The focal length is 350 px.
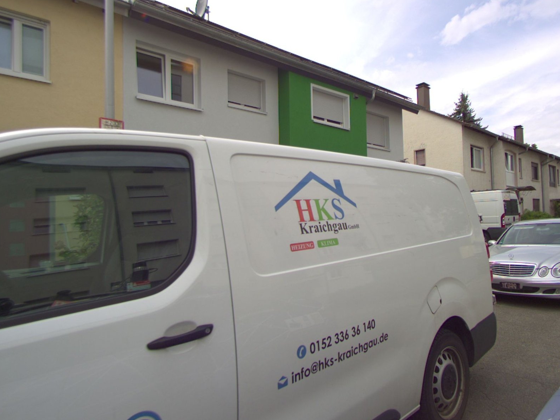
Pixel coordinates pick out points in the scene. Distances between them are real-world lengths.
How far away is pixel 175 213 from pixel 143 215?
12cm

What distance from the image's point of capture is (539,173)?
27.1m

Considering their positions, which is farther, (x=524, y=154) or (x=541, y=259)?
(x=524, y=154)

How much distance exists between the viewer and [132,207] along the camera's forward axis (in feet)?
4.35

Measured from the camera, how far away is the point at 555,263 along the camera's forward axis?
552 cm

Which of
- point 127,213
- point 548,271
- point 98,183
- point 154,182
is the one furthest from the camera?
point 548,271

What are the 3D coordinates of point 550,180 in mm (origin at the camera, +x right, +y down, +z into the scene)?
(21633, -2280, 27381)

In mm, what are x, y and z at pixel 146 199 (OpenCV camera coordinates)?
(-493, -38, 1319)

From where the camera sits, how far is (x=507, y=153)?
20.9 meters

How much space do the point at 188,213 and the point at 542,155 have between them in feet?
110

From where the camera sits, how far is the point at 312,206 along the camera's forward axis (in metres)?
1.71

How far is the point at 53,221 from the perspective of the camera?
1.20 metres

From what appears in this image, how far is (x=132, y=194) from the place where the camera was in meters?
1.35

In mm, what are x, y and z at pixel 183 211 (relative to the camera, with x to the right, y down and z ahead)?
(-386, 4, 1426)

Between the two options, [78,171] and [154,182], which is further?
[154,182]

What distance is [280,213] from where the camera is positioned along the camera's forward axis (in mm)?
1971

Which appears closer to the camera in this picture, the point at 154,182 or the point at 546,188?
the point at 154,182

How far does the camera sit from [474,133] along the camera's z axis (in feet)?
64.4

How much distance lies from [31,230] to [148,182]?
46 centimetres

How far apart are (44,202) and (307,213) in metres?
1.28

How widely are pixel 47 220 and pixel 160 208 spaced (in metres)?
0.35

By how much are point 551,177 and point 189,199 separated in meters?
34.1

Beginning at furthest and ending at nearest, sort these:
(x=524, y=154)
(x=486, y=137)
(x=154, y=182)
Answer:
(x=524, y=154) > (x=486, y=137) > (x=154, y=182)
